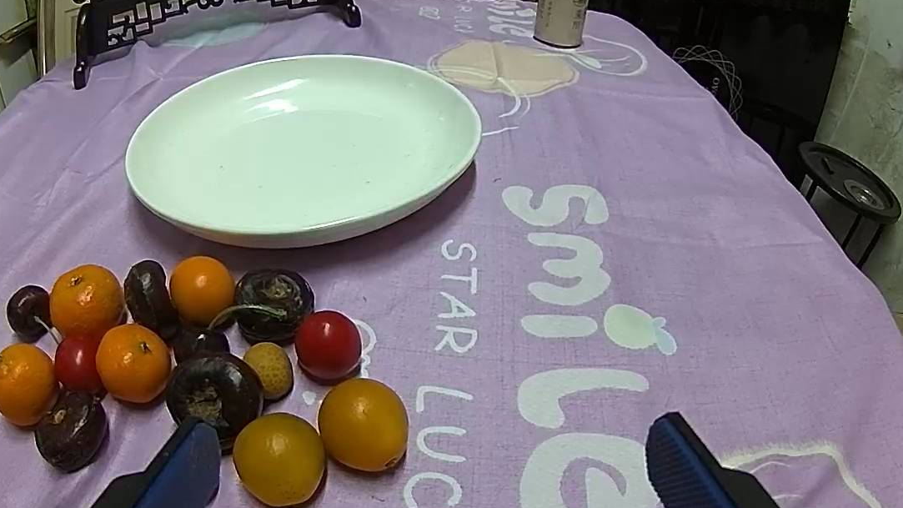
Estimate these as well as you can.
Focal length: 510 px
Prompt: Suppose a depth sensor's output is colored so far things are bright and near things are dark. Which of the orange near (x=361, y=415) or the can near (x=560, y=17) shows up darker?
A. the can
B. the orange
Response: B. the orange

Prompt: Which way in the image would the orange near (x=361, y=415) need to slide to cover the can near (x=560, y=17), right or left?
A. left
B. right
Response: B. right

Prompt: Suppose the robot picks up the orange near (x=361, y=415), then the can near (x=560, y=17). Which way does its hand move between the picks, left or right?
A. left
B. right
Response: B. right

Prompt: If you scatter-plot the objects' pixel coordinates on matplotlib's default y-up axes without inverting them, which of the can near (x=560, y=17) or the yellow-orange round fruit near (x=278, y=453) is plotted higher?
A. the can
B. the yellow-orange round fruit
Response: B. the yellow-orange round fruit

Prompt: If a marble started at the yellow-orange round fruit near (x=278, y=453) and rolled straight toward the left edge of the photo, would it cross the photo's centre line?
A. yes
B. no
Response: B. no

